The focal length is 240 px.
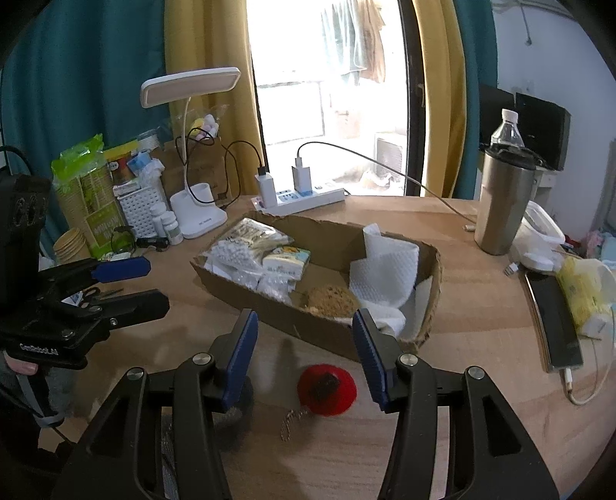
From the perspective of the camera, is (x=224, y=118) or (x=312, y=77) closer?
(x=224, y=118)

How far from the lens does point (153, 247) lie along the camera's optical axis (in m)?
0.415

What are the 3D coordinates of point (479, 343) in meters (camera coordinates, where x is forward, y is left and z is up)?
(0.190, -0.188, -0.098)

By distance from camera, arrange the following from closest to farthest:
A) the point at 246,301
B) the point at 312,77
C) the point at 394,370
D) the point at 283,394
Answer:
1. the point at 394,370
2. the point at 283,394
3. the point at 246,301
4. the point at 312,77

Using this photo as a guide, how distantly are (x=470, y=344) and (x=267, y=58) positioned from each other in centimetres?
210.4

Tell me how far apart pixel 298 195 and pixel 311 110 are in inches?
64.04

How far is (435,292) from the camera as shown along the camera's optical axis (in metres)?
0.178

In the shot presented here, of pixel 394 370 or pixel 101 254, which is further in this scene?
pixel 101 254

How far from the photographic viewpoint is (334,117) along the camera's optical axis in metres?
1.692

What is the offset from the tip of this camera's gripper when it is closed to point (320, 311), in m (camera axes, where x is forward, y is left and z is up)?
(0.079, -0.014, -0.017)

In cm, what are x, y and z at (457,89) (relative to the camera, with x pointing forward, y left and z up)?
(63.8, -62.3, 65.9)

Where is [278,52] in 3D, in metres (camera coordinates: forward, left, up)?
(1.360, 0.204, 1.557)

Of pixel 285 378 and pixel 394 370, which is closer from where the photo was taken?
pixel 394 370

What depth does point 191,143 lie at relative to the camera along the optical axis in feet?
1.329

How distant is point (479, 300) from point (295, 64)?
1933 millimetres

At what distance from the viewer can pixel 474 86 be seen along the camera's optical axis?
0.621 m

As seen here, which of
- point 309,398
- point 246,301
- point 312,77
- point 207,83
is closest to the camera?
point 309,398

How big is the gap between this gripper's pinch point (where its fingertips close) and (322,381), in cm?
8.0

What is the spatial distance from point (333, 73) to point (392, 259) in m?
1.715

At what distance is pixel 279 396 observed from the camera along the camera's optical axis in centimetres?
18.7

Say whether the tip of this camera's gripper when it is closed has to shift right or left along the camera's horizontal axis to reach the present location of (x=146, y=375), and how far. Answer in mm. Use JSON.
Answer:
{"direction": "left", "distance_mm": 58}

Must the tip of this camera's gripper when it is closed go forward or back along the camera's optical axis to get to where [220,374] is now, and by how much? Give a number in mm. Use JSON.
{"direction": "back", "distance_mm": 58}

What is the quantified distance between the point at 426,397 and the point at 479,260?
328 mm

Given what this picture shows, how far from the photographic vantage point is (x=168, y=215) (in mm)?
387

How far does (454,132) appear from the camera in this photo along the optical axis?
0.752 m

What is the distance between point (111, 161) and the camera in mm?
332

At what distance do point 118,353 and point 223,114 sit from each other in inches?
22.26
